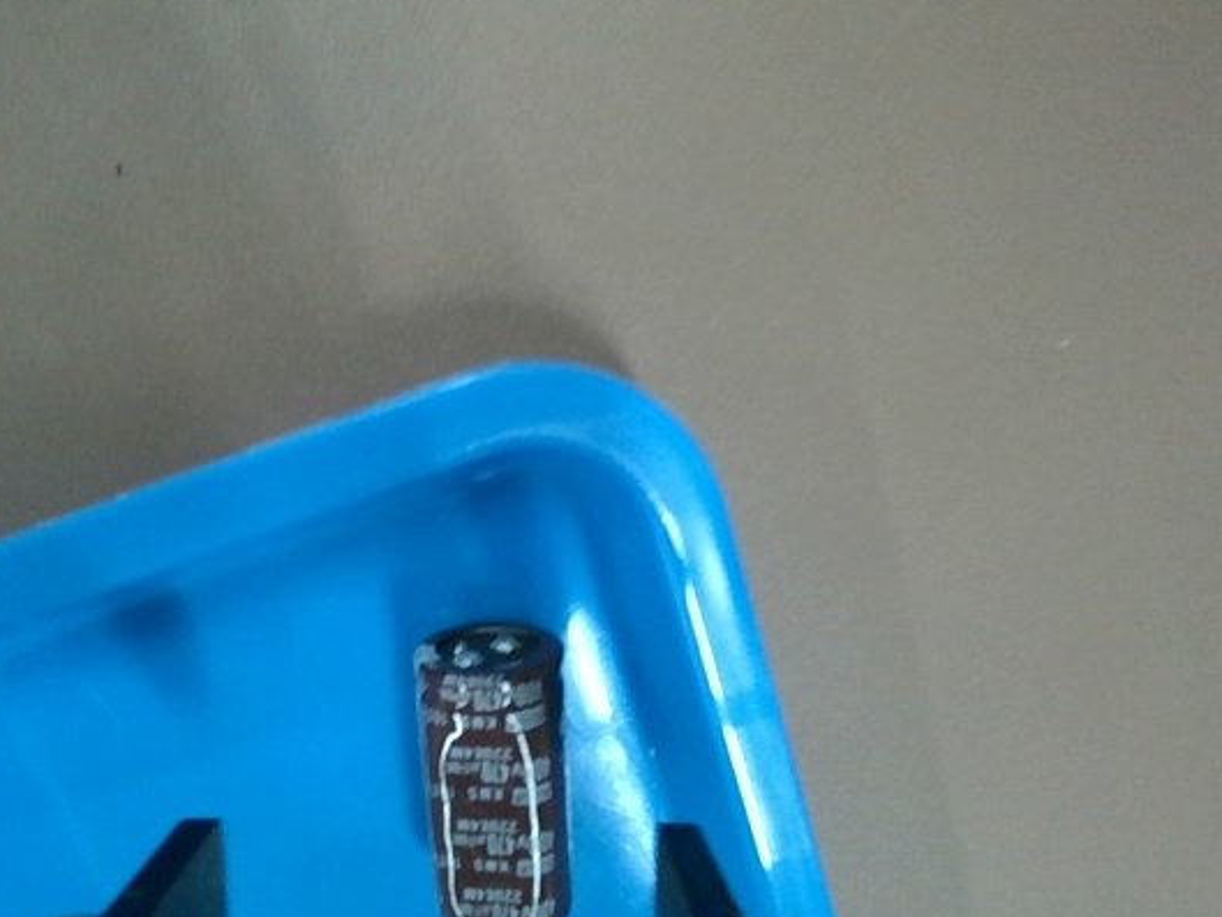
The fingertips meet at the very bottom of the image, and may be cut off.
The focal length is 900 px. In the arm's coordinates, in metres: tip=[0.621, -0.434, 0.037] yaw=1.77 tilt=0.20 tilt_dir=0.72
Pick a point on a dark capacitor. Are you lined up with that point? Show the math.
Dark capacitor: at (493, 781)
Spot straight below the gripper: (435, 836)
Gap right in the picture ≈ 0.011 m
Gap up in the picture ≈ 0.013 m
Picture right, in the arm's axes = (cos(yaw), sin(yaw)) = (cos(1.77), sin(1.77)) = (-0.198, 0.980)
Picture up, in the arm's axes = (-sin(yaw), cos(yaw)) = (-0.980, -0.198)
Move = gap right × picture right + gap up × picture up = 0.011 × (-0.198, 0.980) + 0.013 × (-0.980, -0.198) = (-0.015, 0.008) m
Target = tip + move = (0.621, -0.434) + (-0.015, 0.008) = (0.606, -0.426) m
Length of the move = √((-0.015)² + 0.008²) = 0.017 m
Lined up (within 0.02 m)? 0.017 < 0.02, so yes
